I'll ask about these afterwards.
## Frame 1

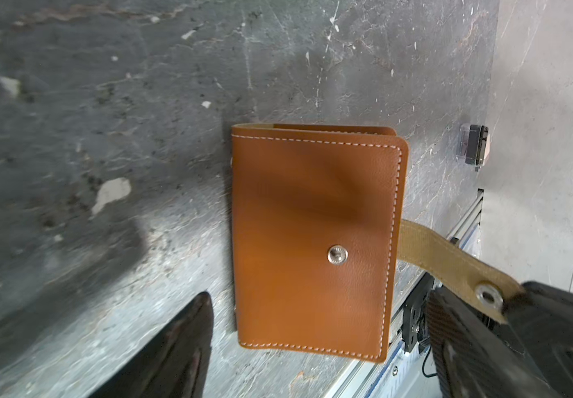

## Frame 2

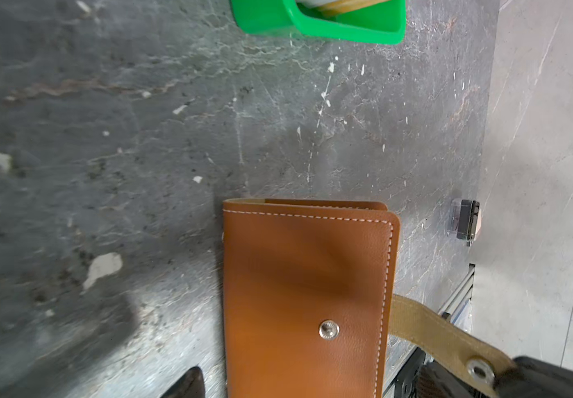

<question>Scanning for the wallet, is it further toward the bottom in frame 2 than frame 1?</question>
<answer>yes</answer>
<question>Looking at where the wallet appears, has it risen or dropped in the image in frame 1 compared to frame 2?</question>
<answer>risen</answer>
